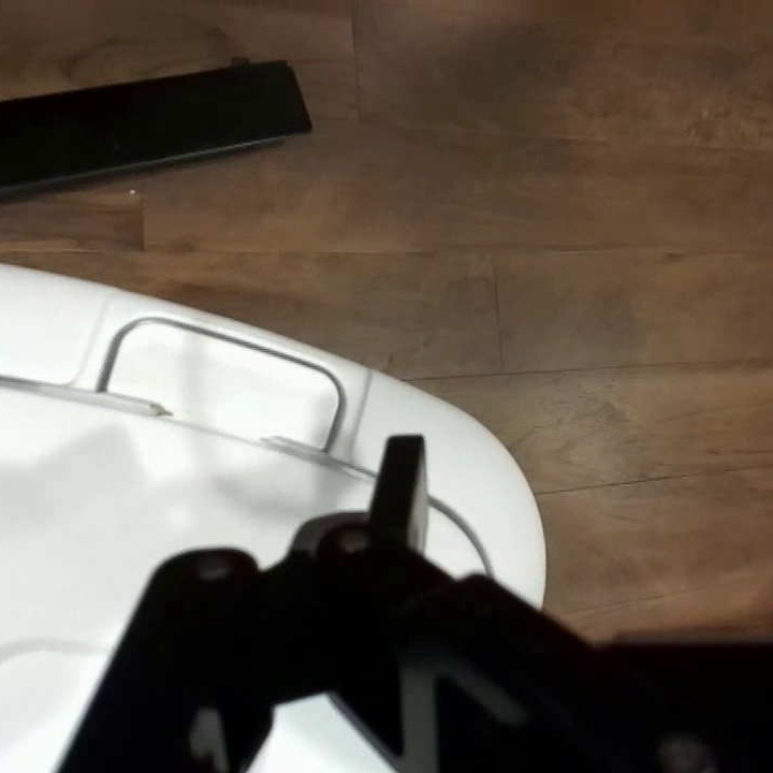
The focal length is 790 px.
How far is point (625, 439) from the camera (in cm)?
101.9
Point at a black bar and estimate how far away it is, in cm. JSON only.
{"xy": [50, 144], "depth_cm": 72.6}
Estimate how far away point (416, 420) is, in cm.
33.0
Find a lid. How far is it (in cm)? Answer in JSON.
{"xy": [20, 505], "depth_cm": 26.3}
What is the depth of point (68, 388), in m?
0.275
